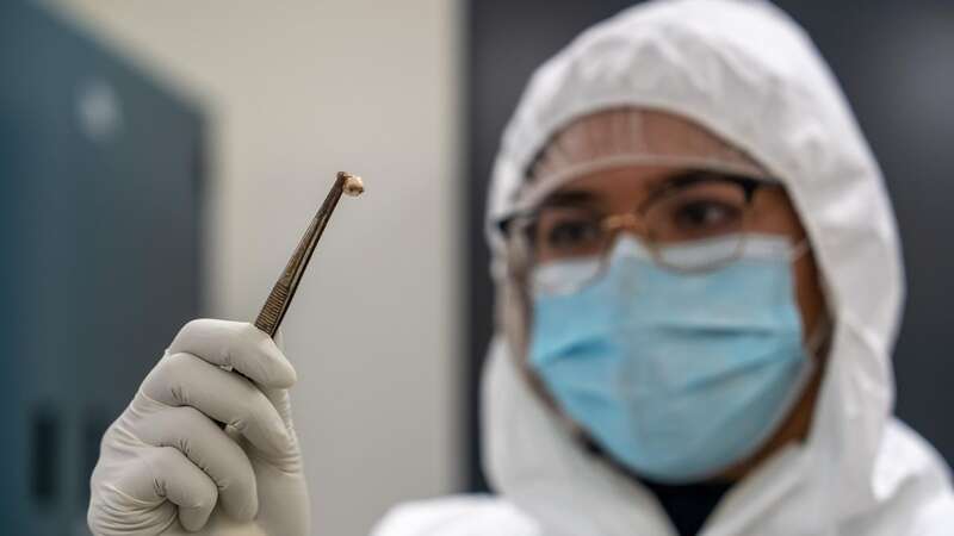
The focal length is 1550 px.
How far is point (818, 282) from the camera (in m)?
0.796
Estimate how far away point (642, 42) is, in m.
0.807
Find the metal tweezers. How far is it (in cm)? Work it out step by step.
Location: (303, 255)
Endpoints: (261, 329), (349, 173)
Apparent size = √((349 - 261)² + (329 - 173)²) = 179 px
True size ≈ 6.2 cm
Distance = focal length × true size / apparent size = 1550 × 6.2 / 179 = 53.7 cm
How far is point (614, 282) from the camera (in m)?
0.785
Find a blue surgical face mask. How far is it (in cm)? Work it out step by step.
Location: (675, 356)
Endpoints: (530, 361), (804, 351)
Apparent size = √((804 - 530)² + (361 - 351)²) = 274 px
True size ≈ 13.9 cm
Distance = focal length × true size / apparent size = 1550 × 13.9 / 274 = 78.6 cm
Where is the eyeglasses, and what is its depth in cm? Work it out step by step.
Location: (651, 222)
Endpoints: (513, 245), (775, 186)
Apparent size = √((775 - 513)² + (245 - 186)²) = 269 px
True size ≈ 13.7 cm
Distance = focal length × true size / apparent size = 1550 × 13.7 / 269 = 78.9 cm
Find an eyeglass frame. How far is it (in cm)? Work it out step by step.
Location: (640, 212)
Endpoints: (509, 243), (779, 186)
Apparent size = √((779 - 509)² + (243 - 186)²) = 276 px
True size ≈ 13.9 cm
Distance = focal length × true size / apparent size = 1550 × 13.9 / 276 = 78.1 cm
